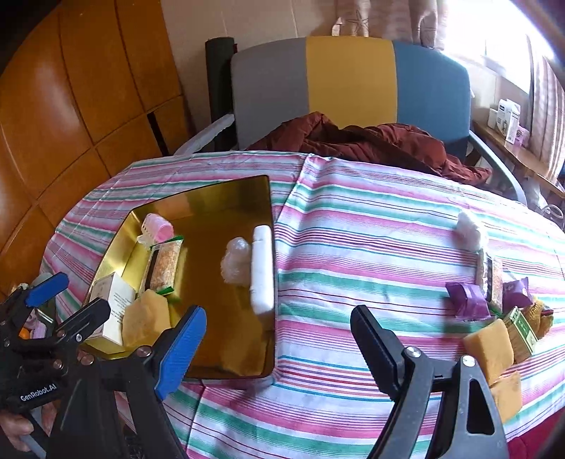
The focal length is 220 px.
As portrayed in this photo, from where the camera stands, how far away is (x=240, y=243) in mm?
250

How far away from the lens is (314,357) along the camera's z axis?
0.618 ft

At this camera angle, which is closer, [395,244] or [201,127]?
[395,244]

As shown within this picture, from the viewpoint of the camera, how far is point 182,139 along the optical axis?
120.5 centimetres

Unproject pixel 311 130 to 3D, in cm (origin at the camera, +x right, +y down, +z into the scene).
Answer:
(9.5, -32.7, 54.3)

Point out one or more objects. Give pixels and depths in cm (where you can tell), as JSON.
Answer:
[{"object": "green-printed box", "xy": [521, 334]}, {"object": "tray", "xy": [212, 191], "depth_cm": 33.6}, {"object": "white wad", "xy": [470, 226]}, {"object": "brown garment", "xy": [371, 145], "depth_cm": 47.1}]

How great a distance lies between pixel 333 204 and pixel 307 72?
2.490ft

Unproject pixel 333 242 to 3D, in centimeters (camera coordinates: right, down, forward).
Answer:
(7.4, -0.5, 28.1)

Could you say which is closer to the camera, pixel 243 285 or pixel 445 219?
pixel 243 285

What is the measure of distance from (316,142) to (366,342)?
0.563m

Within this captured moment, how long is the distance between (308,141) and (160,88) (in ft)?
3.595

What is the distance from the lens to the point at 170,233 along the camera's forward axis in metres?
0.328

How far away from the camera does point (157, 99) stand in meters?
0.919

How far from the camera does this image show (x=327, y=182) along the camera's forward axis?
375mm

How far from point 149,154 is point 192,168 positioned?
77.6 cm

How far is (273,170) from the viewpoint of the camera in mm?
425

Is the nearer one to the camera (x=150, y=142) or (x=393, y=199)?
(x=393, y=199)

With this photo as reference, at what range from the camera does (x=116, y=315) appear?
0.205m
